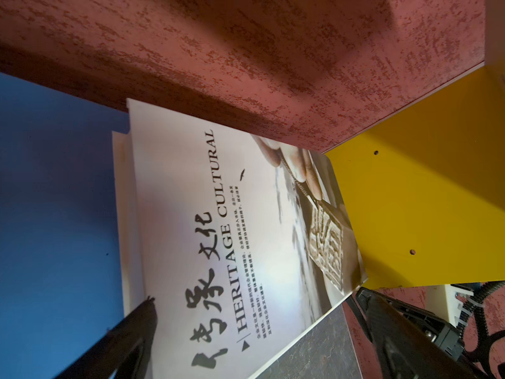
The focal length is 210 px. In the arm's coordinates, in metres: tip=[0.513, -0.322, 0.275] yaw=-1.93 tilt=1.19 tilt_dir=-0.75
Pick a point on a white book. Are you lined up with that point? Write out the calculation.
White book: pixel (238, 246)
Where the gripper would land if lowered straight down: (215, 313)
Offset right in the image ≈ 0.013 m
Offset up in the image ≈ 0.038 m
Image right, in the arm's axes = (cos(yaw), sin(yaw)) = (cos(-1.93), sin(-1.93)) = (-0.352, -0.936)
Image up, in the arm's axes = (-sin(yaw), cos(yaw)) = (0.936, -0.352)
Move = offset right * image right + offset up * image up = 0.013 * (-0.352, -0.936) + 0.038 * (0.936, -0.352) = (0.031, -0.026) m
New position = tip + move = (0.513, -0.322) + (0.031, -0.026) = (0.544, -0.348) m
Distance to move = sqrt(0.031^2 + (-0.026)^2) = 0.040 m
Lined up (within 0.02 m)? 0.040 >= 0.02, so no
